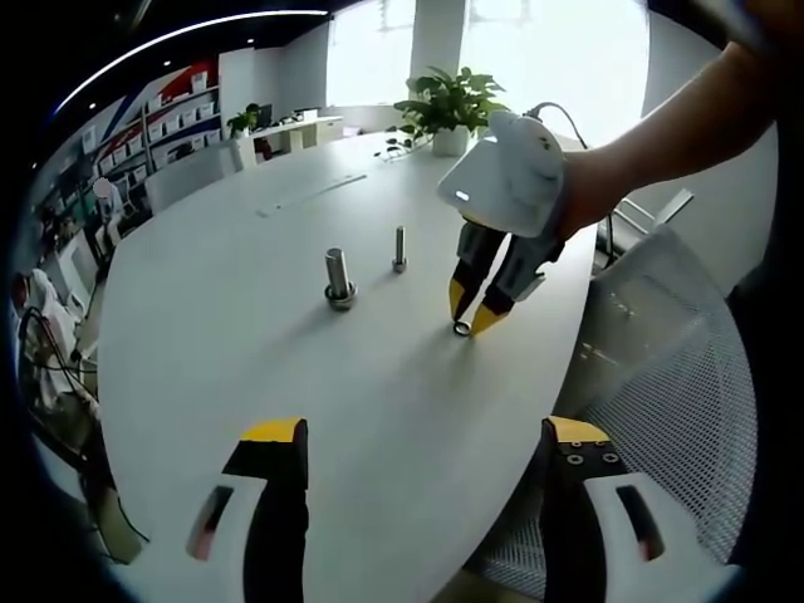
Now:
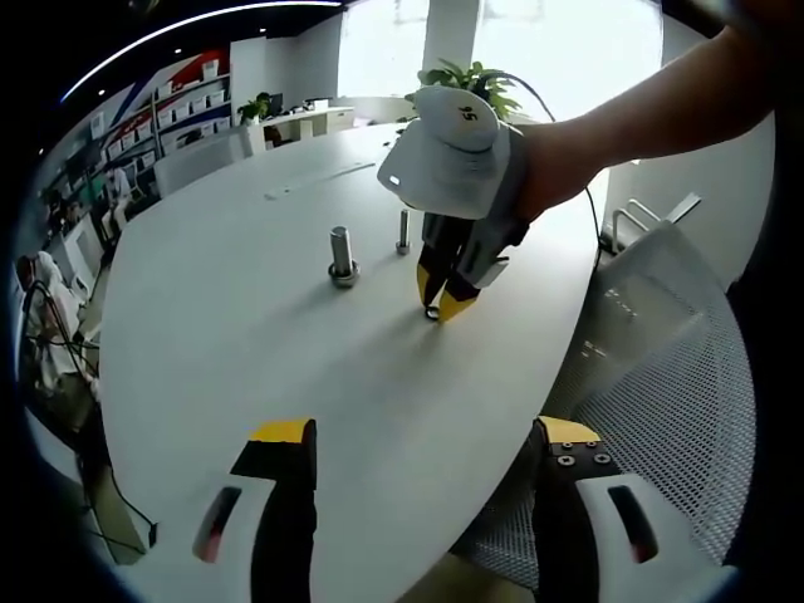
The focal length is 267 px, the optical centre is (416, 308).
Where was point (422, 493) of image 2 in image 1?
[433, 514]
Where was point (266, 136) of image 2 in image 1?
[257, 148]
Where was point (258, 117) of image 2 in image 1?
[247, 129]
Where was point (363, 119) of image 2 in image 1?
[352, 129]
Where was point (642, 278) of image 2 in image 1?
[640, 283]
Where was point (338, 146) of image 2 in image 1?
[329, 158]
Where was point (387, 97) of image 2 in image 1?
[375, 105]
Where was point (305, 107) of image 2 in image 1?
[295, 118]
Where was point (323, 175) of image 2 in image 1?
[315, 189]
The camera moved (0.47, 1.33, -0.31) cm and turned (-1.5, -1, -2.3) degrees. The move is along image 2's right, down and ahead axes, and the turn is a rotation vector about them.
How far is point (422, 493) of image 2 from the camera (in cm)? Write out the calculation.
Match in image 1: (433, 514)
Lens distortion: too large to triangulate
Estimated depth ≈ 15.5 cm
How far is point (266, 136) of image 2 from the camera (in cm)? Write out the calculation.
Match in image 1: (257, 148)
Lens distortion: too large to triangulate
Estimated depth ≈ 198.6 cm
